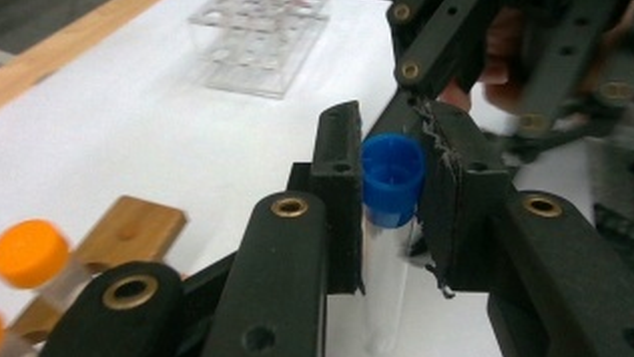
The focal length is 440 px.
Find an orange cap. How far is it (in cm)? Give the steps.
Pixel: (29, 253)
Opposite edges: (12, 229), (46, 279)
Apparent size = √((46 − 12)² + (279 − 229)²) = 60 px
Physical size ≈ 2.1 cm
Distance from the camera = focal length × physical size / apparent size = 440 × 2.1 / 60 = 15.4 cm
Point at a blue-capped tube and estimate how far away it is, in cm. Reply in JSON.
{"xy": [392, 151], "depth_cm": 9.2}
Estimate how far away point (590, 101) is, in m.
0.116
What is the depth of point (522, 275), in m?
0.060
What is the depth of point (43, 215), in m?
0.306
